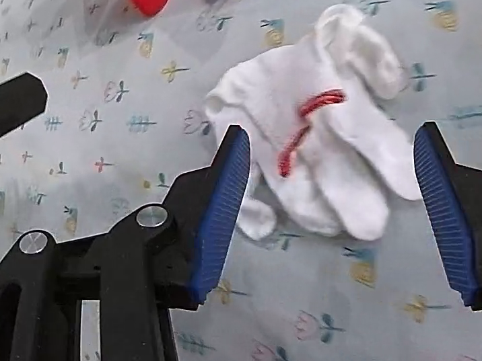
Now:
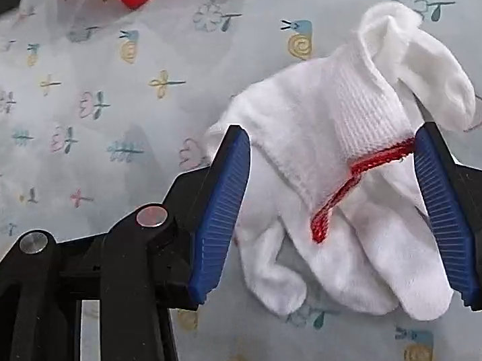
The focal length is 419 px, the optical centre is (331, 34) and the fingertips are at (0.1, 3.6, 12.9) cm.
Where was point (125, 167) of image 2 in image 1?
[141, 136]
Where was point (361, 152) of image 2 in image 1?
[315, 109]
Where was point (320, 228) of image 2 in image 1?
[285, 165]
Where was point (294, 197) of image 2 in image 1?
[267, 145]
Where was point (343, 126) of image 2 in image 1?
[303, 92]
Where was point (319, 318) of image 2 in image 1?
[286, 241]
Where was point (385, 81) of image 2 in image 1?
[335, 61]
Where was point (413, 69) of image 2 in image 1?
[358, 53]
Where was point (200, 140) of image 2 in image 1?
[200, 109]
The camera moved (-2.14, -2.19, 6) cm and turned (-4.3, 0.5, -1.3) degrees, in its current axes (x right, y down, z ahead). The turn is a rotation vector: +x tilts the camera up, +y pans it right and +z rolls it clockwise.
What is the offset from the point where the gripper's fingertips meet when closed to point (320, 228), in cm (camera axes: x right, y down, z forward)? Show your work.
Match in image 1: (285, 165)
Lens distortion: too large to triangulate
Depth by eye ≈ 14.0 cm
Right of the camera ≈ -0.4 cm
Down from the camera ≈ 7.0 cm
Offset = (right, down, depth) - fingertips = (-0.4, 7.0, 14.0) - (0.1, 3.6, 12.9) = (-0.5, 3.4, 1.1) cm
Between the fingers? no
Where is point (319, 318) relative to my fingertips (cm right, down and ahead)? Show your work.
Match in image 1: (286, 241)
Lens distortion: too large to triangulate
Depth by eye ≈ 13.3 cm
Right of the camera ≈ -0.5 cm
Down from the camera ≈ 10.9 cm
Offset = (right, down, depth) - fingertips = (-0.5, 10.9, 13.3) - (0.1, 3.6, 12.9) = (-0.6, 7.3, 0.4) cm
Between the fingers? no
